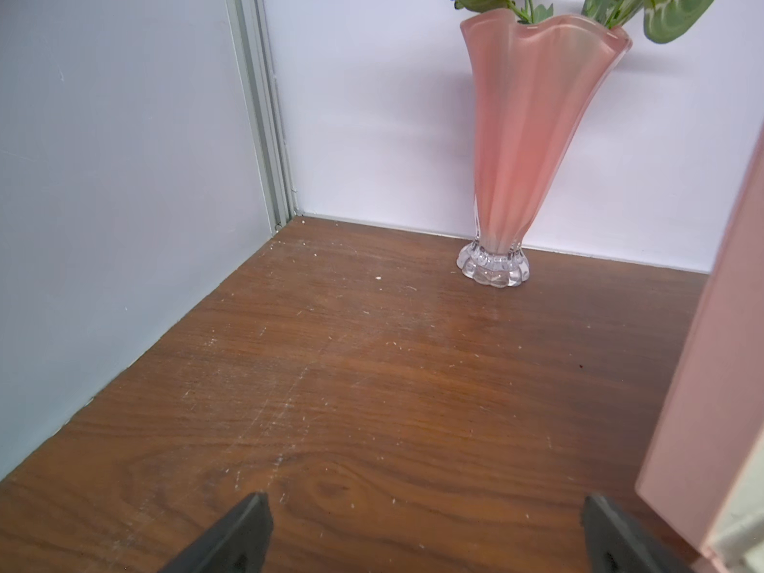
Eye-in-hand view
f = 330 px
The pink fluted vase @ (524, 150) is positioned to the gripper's right.
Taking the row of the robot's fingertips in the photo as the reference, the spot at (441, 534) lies below it.
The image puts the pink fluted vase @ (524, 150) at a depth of 341 mm.
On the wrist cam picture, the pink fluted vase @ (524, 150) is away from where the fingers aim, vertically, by 72 mm up.
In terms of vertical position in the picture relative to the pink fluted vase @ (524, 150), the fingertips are further down.
